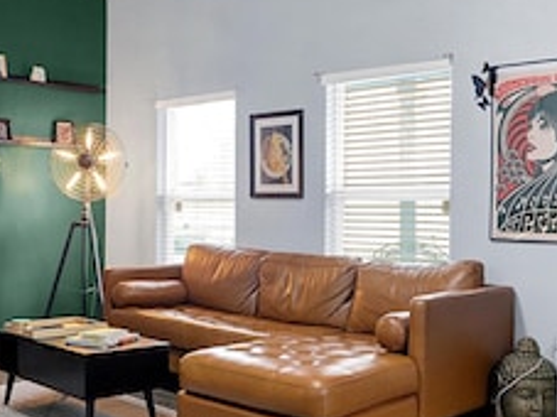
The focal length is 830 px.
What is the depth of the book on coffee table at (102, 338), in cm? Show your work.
Edges: (65, 338), (140, 338)
Actual size ≈ 37.6 cm
Size in pixels = 140 − 65 = 75 px
Distance from the camera = focal length × actual size / size in pixels = 830 × 37.6 / 75 = 416.1 cm
